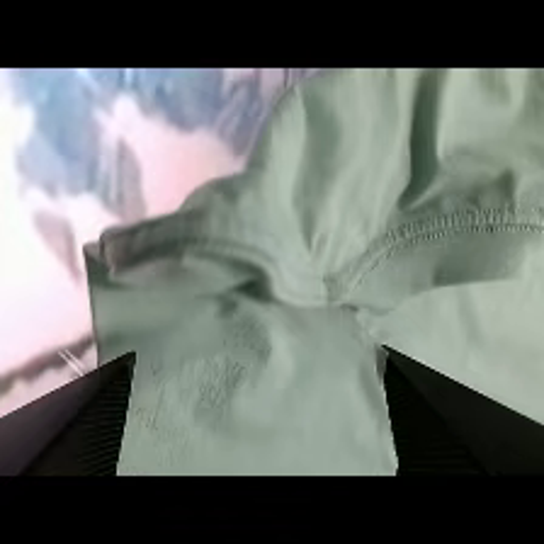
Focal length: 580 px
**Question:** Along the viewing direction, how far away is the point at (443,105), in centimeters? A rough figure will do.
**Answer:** Roughly 27 centimeters

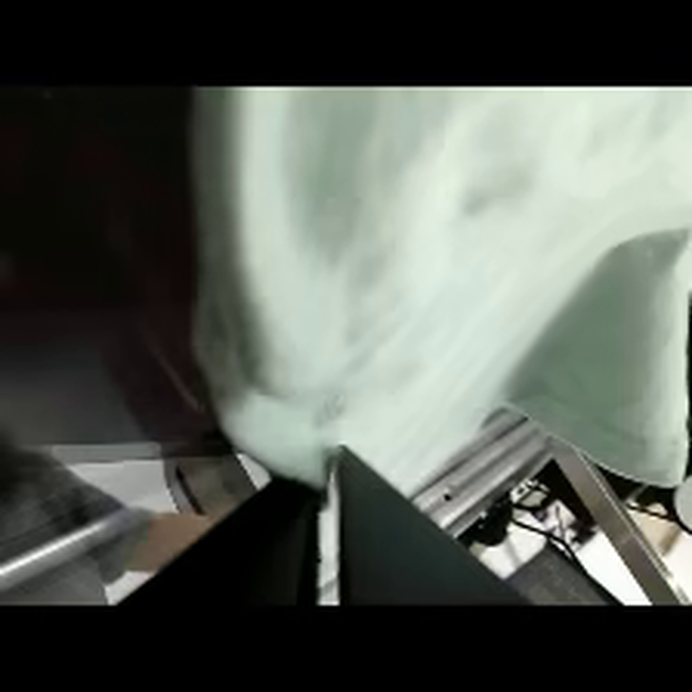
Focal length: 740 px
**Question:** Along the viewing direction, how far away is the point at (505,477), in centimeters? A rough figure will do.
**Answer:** Roughly 47 centimeters

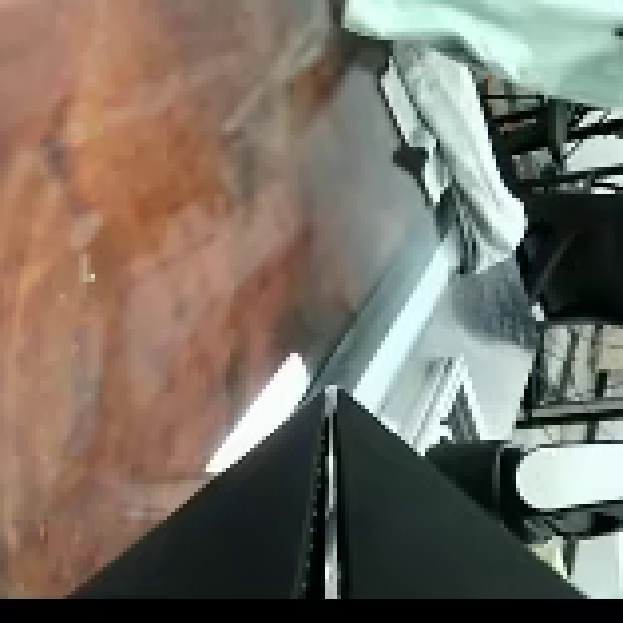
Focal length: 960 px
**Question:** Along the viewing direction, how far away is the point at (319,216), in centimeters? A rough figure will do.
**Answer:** Roughly 79 centimeters

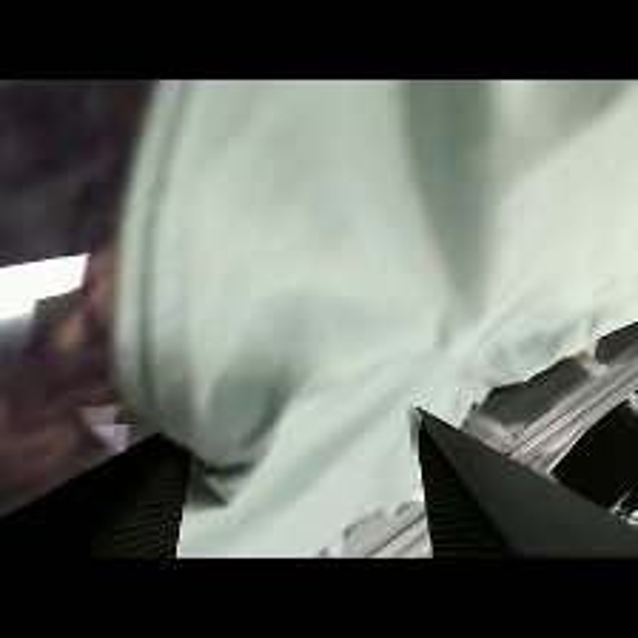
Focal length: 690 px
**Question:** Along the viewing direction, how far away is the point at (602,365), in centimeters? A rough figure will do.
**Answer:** Roughly 57 centimeters

